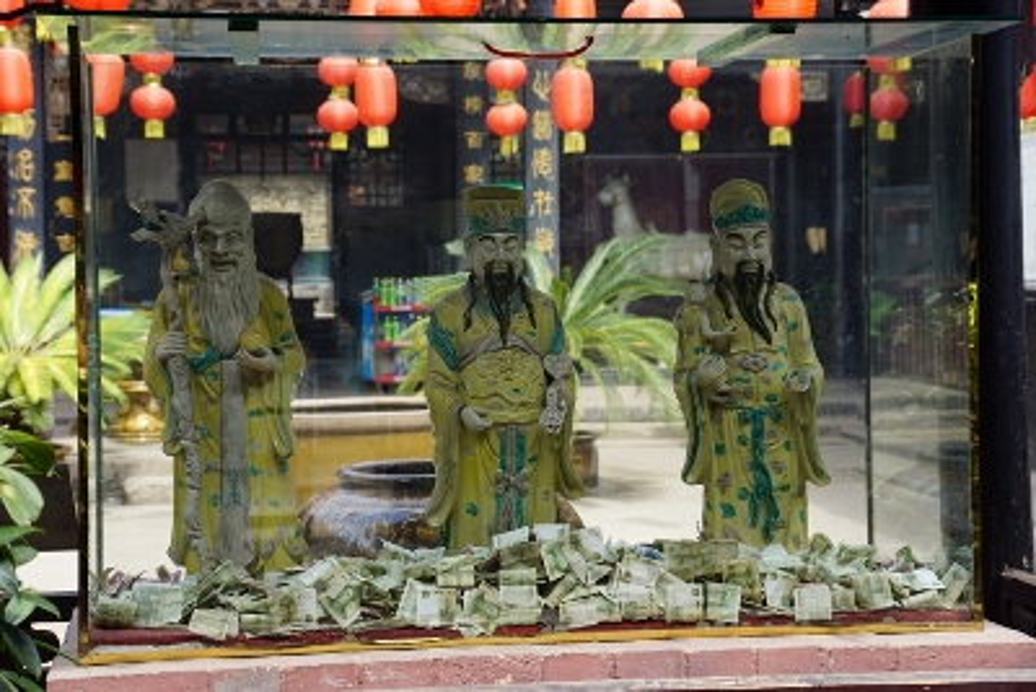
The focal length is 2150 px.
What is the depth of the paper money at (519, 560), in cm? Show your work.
Endpoints: (499, 559), (542, 559)
Real size: about 7.9 cm
Size in pixels = 542 - 499 = 43 px
Depth = focal length * real size / size in pixels = 2150 * 7.9 / 43 = 395.0 cm
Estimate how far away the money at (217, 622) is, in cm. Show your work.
Endpoints: (188, 625), (239, 625)
Real size: about 8.8 cm
Size in pixels = 239 - 188 = 51 px
Depth = focal length * real size / size in pixels = 2150 * 8.8 / 51 = 371.0 cm
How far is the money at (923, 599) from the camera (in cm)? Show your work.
Endpoints: (900, 601), (942, 598)
Real size: about 7.7 cm
Size in pixels = sqrt((942 - 900)^2 + (601 - 598)^2) = 42 px
Depth = focal length * real size / size in pixels = 2150 * 7.7 / 42 = 394.2 cm
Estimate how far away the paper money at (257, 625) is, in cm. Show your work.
Endpoints: (239, 623), (280, 623)
Real size: about 7.1 cm
Size in pixels = 280 - 239 = 41 px
Depth = focal length * real size / size in pixels = 2150 * 7.1 / 41 = 372.3 cm
